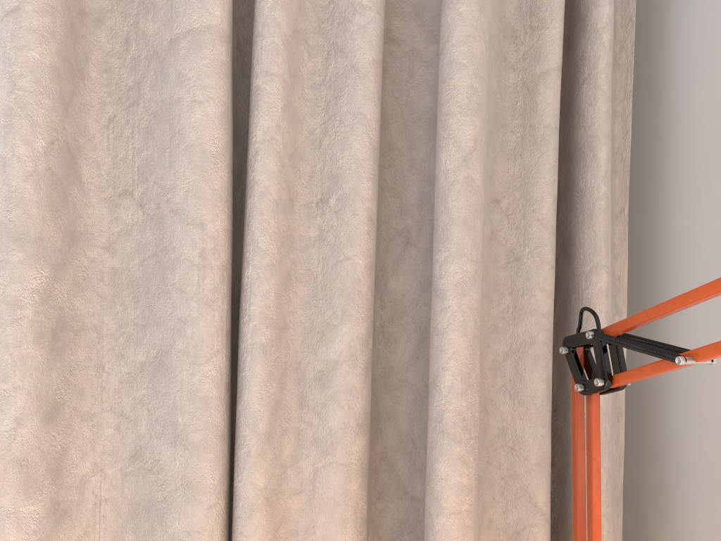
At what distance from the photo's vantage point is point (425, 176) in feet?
2.25

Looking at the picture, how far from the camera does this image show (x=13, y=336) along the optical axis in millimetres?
508

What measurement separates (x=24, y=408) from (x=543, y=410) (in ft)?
1.60

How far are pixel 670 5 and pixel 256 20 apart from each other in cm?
46

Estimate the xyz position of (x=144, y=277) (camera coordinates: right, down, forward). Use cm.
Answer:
(-20, 1, 58)

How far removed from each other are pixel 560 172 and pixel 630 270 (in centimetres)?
16

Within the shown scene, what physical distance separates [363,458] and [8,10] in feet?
1.65

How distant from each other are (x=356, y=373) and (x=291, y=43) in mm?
325

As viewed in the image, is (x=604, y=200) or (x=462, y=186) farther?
(x=604, y=200)

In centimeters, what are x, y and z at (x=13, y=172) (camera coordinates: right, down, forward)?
(-28, -8, 51)

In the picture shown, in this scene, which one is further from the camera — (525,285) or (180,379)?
(525,285)

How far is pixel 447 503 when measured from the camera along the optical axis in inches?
22.7

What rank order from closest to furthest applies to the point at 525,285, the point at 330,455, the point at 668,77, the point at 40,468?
the point at 40,468 → the point at 330,455 → the point at 525,285 → the point at 668,77

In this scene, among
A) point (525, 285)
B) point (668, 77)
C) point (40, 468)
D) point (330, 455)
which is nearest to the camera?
point (40, 468)

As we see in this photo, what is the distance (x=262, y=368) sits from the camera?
0.58 m

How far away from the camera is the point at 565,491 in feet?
2.24

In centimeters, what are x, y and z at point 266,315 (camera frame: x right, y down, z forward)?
(-9, 4, 58)

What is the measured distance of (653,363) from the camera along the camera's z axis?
1.43 feet

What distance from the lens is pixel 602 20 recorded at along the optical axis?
2.12 ft

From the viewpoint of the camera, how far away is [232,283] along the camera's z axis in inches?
25.4

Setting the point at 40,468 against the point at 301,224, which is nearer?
the point at 40,468

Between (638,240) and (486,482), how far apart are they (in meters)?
0.34

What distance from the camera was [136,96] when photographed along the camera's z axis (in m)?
0.58
